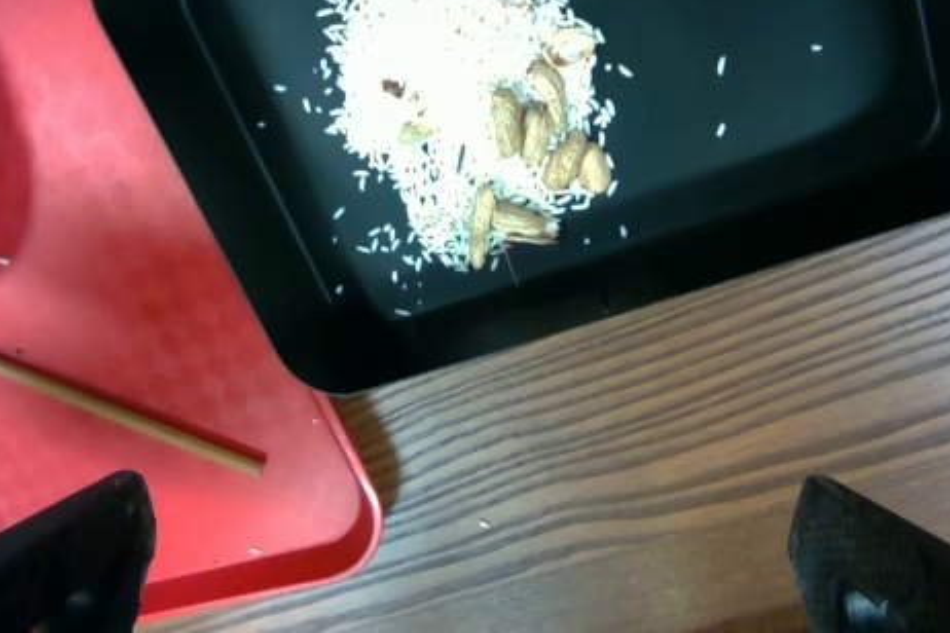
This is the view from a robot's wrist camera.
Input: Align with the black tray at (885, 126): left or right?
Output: right
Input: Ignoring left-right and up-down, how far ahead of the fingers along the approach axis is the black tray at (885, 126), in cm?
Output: 16.7
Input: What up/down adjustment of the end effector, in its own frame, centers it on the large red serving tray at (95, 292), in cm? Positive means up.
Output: -7.3
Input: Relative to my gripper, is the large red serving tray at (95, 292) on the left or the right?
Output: left
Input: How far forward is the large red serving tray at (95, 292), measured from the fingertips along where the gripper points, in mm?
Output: 208
